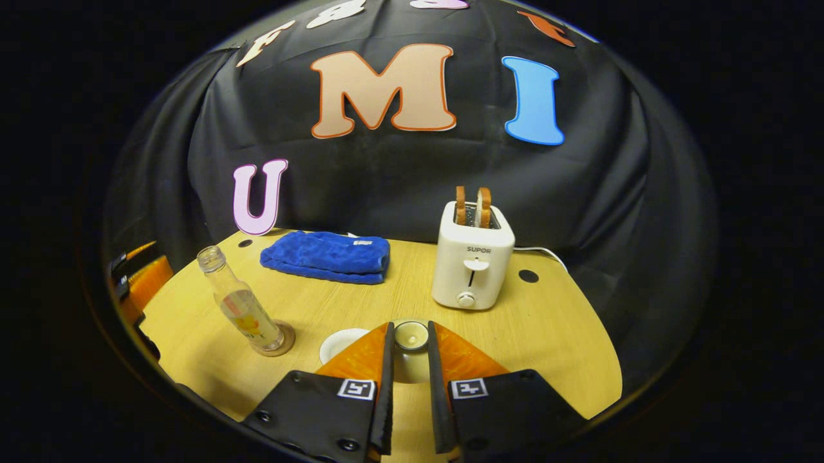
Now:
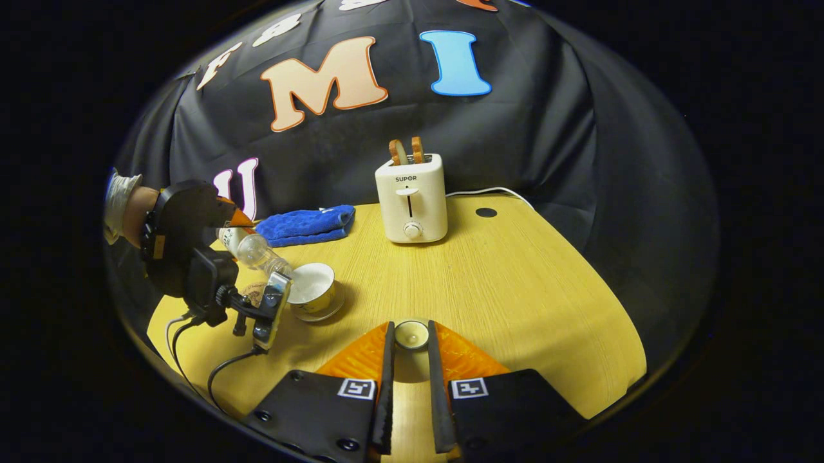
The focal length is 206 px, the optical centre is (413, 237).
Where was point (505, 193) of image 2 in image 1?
[545, 253]
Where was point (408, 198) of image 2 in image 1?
[474, 271]
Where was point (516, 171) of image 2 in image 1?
[564, 235]
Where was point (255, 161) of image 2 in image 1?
[284, 163]
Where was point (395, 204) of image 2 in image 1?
[456, 271]
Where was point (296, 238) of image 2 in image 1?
[323, 273]
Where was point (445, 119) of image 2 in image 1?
[509, 167]
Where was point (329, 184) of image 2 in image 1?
[364, 208]
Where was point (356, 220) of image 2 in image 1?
[392, 262]
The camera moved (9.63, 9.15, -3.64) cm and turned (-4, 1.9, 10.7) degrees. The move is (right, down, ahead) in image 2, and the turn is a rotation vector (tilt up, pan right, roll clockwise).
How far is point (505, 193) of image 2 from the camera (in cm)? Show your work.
Same point in image 1: (545, 253)
Lens distortion: too large to triangulate
Depth ~ 56.8 cm
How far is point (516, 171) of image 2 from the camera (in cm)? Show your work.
Same point in image 1: (564, 235)
Lens distortion: too large to triangulate
Depth ~ 51.0 cm
